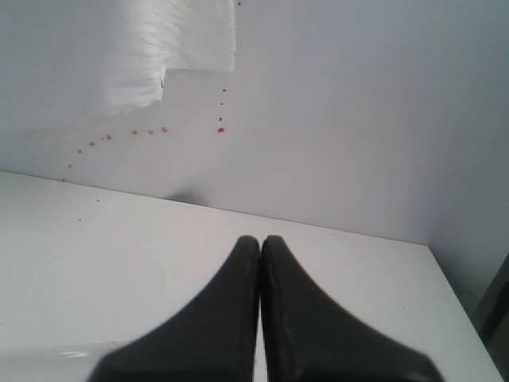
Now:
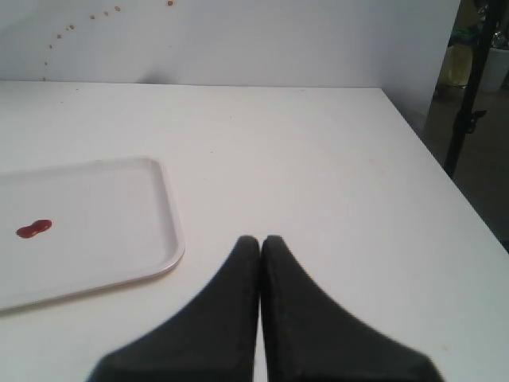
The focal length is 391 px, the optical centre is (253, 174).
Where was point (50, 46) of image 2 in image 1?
[79, 151]
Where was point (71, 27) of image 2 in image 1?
[108, 137]
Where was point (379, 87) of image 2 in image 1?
[427, 245]
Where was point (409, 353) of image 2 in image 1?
on the gripper
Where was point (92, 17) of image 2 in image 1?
[134, 132]
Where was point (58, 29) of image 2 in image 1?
[93, 137]
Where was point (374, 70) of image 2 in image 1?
[425, 229]
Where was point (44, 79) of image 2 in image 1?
[64, 180]
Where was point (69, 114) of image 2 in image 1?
[86, 242]
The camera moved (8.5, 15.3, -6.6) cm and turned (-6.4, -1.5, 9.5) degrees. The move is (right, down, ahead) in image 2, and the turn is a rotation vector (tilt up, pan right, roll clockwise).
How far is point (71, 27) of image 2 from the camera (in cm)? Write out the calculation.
In image 1: (108, 137)
Lens distortion: small
Corrected for the turn = (108, 137) rotated by (6.4, 1.5, -9.5) degrees = (110, 117)
Parallax in y = 117 − 27 = 90 px
Pixels from centre = 117 − 174 = -57 px
Depth = (focal length × move down − pixels from centre × move ahead) ÷ parallax = (391 × 15.3 − (-57) × (-6.6)) ÷ 90 = (5982.3 − 376.2) ÷ 90 = 5606.1 ÷ 90 = 62.3 cm
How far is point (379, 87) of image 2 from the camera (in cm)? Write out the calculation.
In image 1: (427, 245)
Lens distortion: small
Corrected for the turn = (427, 245) rotated by (6.4, 1.5, -9.5) degrees = (443, 171)
Parallax in y = 171 − 87 = 84 px
Pixels from centre = 171 − 174 = -3 px
Depth = (focal length × move down − pixels from centre × move ahead) ÷ parallax = (391 × 15.3 − (-3) × (-6.6)) ÷ 84 = (5982.3 − 19.8) ÷ 84 = 5962.5 ÷ 84 = 71.0 cm
